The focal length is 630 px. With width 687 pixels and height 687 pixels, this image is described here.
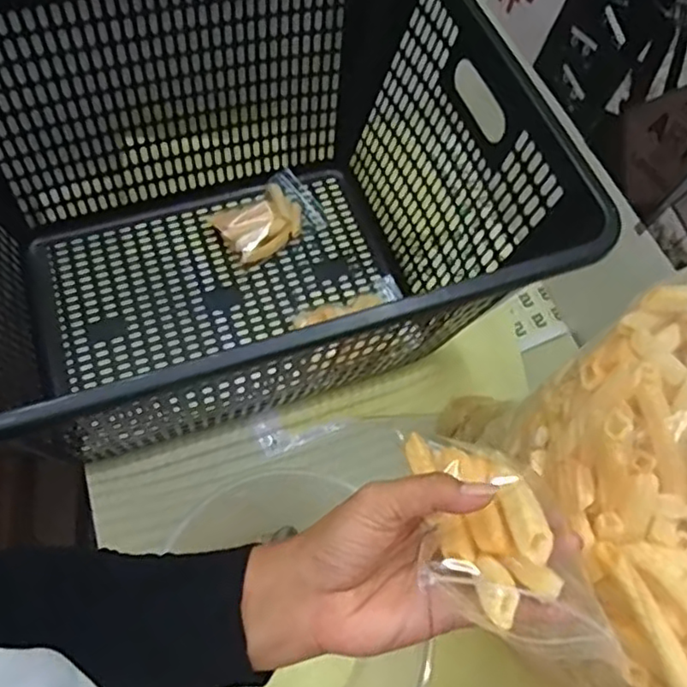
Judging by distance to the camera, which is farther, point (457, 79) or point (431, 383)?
point (431, 383)

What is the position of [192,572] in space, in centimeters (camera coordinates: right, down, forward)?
(-9.1, 13.3, 37.4)

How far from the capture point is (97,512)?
67.0 centimetres

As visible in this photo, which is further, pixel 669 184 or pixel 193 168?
pixel 193 168

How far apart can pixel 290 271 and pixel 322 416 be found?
19.7 cm

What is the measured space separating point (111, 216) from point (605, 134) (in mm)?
597

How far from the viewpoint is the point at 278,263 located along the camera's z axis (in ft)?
2.673

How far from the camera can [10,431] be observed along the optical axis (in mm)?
378

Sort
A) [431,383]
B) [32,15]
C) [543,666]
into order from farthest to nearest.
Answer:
[431,383]
[543,666]
[32,15]

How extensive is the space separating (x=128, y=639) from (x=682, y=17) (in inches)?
25.19

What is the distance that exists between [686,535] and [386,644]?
0.604 feet

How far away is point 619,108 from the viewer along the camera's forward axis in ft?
2.137

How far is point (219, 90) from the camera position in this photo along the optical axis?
2.413ft

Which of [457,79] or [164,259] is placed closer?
[457,79]

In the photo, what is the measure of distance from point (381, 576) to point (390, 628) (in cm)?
2.5

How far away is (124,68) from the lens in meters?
0.661

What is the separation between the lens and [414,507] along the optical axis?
0.328m

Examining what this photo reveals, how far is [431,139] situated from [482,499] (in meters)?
0.495

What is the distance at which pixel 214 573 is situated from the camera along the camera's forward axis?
0.373 metres

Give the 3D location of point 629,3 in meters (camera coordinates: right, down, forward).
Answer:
(0.268, -0.323, 0.600)

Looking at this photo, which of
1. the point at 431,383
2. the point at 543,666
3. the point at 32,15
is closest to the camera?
the point at 32,15

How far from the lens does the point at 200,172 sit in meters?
0.813

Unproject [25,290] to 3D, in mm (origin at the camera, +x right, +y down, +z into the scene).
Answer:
(-389, -66, 738)
